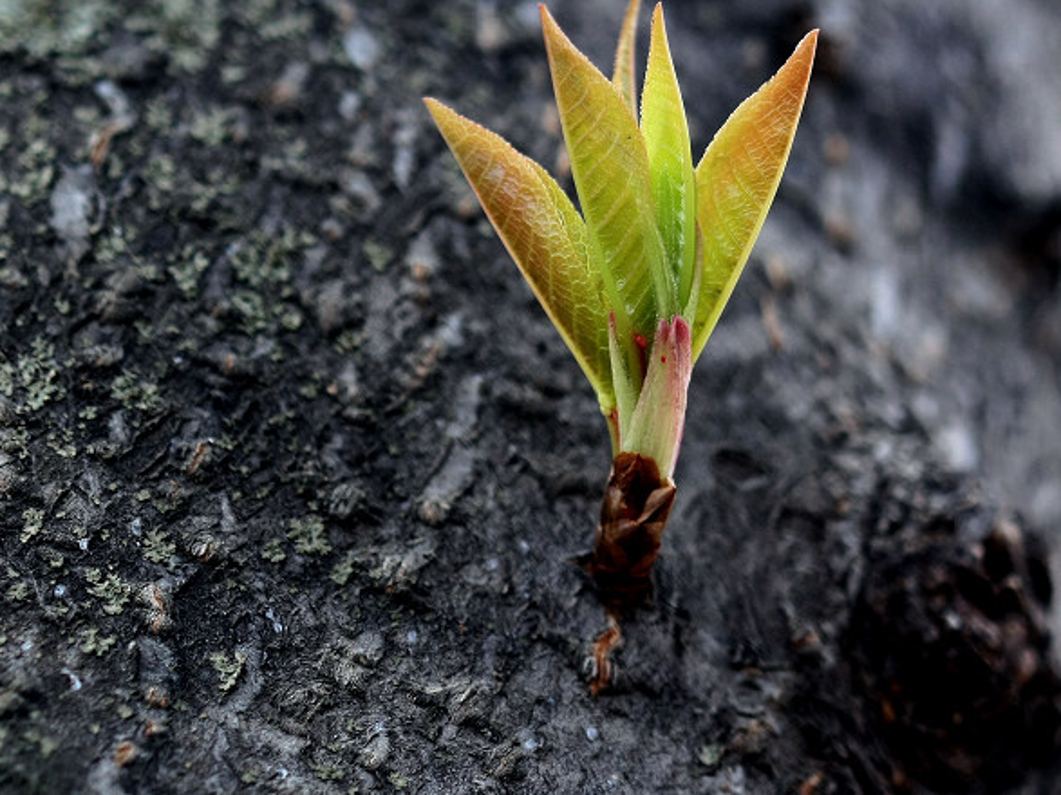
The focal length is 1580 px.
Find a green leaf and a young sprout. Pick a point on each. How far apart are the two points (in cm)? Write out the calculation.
Green leaf: pixel (611, 183), depth ≈ 12.1 cm
Young sprout: pixel (637, 252), depth ≈ 12.2 cm
Gap across the image ≈ 0.6 cm
Depth gap = 12.2 − 12.1 = 0.1 cm
Total distance = √(gap across the image² + depth gap²) = √(0.6² + 0.1²) = 0.6 cm
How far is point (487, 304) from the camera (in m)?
0.148
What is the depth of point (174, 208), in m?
0.146
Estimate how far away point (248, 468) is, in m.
0.133
